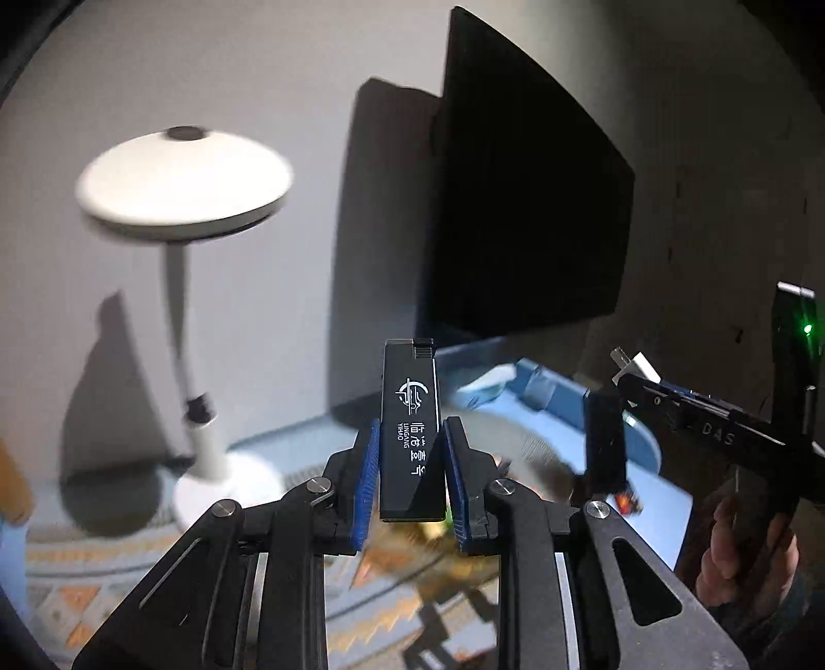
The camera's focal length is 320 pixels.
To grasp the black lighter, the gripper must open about 2.3 centimetres.
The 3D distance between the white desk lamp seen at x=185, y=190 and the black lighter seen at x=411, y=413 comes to 16.9 centimetres.
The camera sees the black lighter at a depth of 12.5 centimetres.
